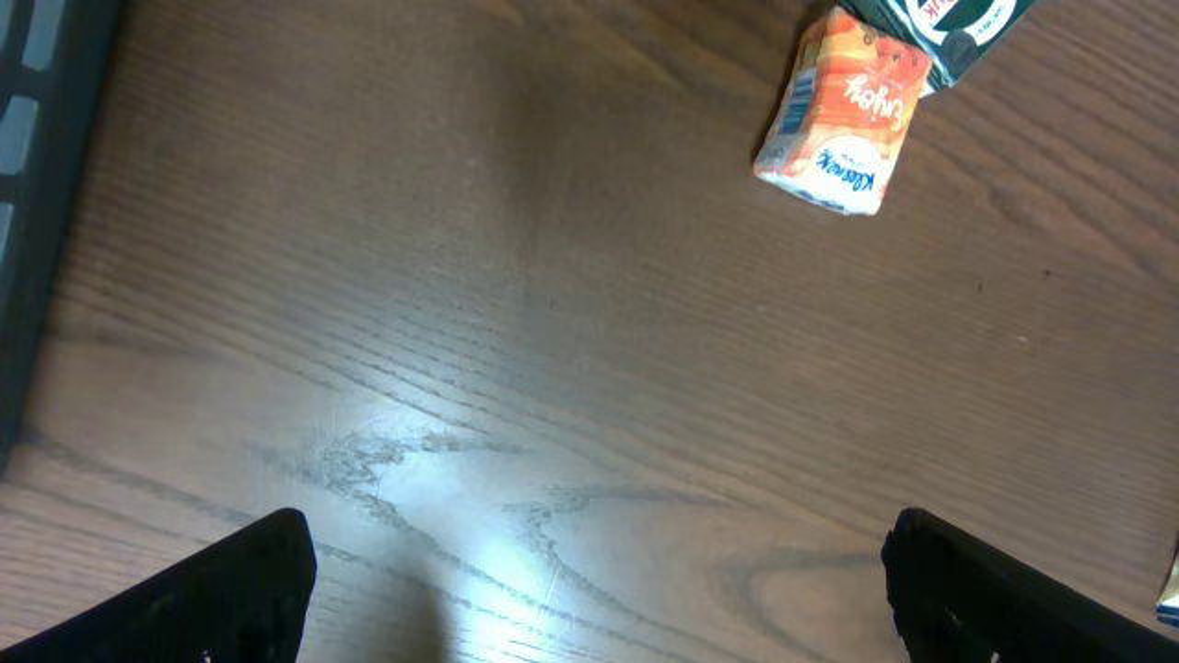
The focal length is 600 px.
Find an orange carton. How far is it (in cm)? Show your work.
Location: (829, 155)
Opposite edges: (786, 90), (905, 135)
Size in pixels = √((905 − 786)² + (135 − 90)²) = 127 px
True size ≈ 5.4 cm
Distance from the camera = focal length × true size / size in pixels = 600 × 5.4 / 127 = 25.5 cm
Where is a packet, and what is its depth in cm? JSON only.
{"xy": [955, 28], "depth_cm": 25.4}
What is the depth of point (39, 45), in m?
0.197
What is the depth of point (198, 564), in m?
0.072
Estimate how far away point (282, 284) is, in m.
0.256
